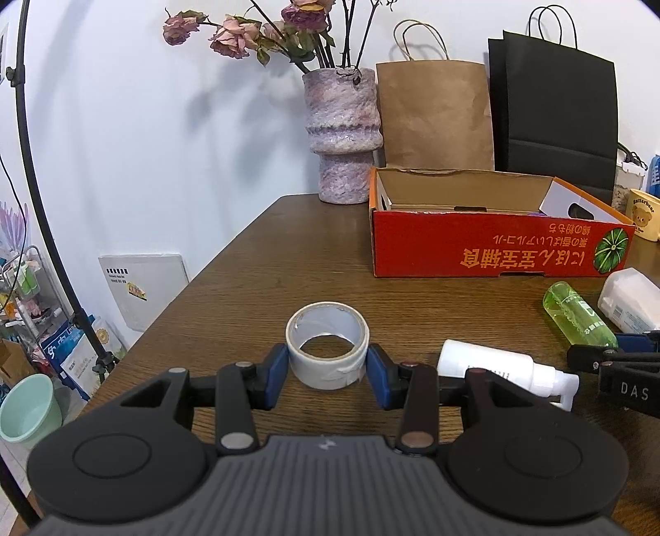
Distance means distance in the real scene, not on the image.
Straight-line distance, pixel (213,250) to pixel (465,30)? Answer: 79.6 cm
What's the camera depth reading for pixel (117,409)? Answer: 6.1 cm
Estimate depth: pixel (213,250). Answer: 78.1 cm
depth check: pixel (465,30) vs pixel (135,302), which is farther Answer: pixel (135,302)
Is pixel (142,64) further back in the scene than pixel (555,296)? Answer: yes
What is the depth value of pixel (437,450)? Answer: 5.7 cm
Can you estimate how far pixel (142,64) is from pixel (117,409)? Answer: 86.4 cm
